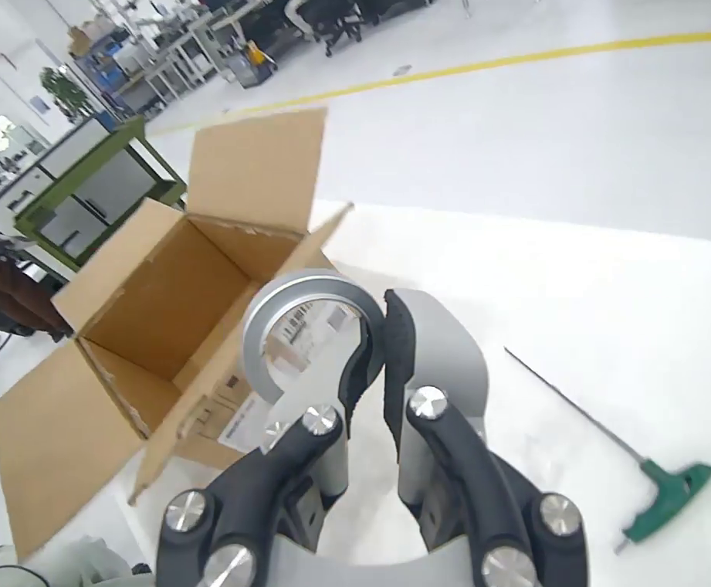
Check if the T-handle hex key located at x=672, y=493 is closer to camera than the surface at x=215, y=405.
Yep

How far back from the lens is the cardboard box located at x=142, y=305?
About 55.6 centimeters

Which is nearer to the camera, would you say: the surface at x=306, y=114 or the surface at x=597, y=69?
The surface at x=306, y=114

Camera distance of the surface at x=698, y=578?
About 19.4 centimeters

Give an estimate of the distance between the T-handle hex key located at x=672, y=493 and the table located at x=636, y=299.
About 18.0 centimeters

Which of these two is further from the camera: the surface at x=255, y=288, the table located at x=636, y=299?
The surface at x=255, y=288

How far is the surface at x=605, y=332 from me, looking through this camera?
About 32.6 centimeters

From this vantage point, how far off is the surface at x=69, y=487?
About 29.3 centimeters

